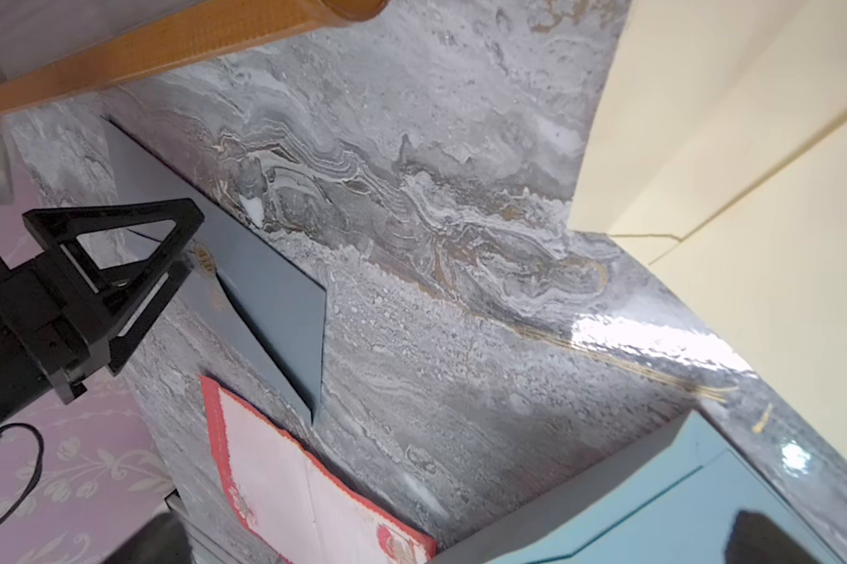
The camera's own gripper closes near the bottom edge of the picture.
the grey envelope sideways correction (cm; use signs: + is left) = 12.2
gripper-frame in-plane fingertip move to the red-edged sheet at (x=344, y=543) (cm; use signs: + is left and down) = 8.1, 28.5
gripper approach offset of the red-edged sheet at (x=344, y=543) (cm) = 20.5
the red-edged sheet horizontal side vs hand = left
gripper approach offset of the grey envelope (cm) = 22.9
